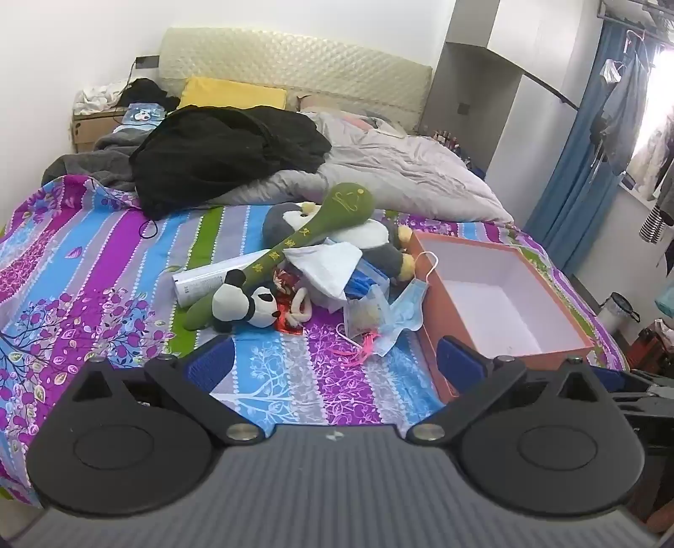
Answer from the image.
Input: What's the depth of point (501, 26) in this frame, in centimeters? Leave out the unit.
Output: 128.0
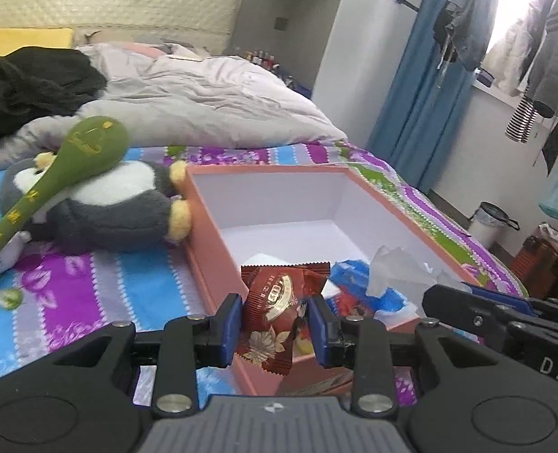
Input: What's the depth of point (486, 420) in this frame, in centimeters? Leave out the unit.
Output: 4.9
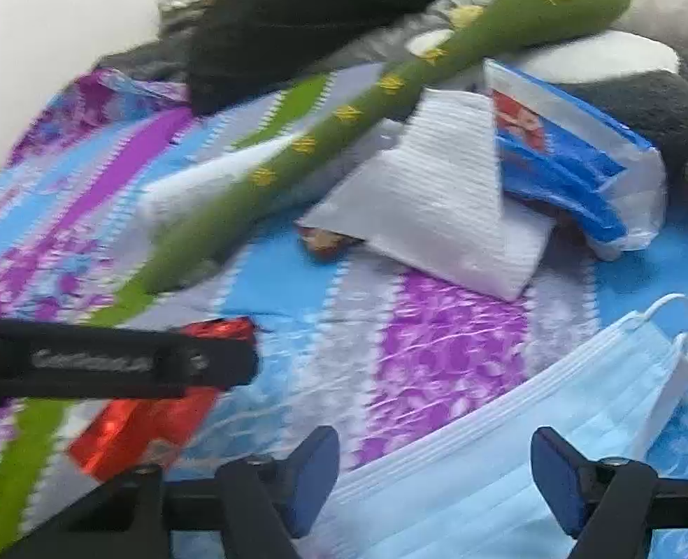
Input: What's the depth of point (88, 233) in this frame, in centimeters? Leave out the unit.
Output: 46.1
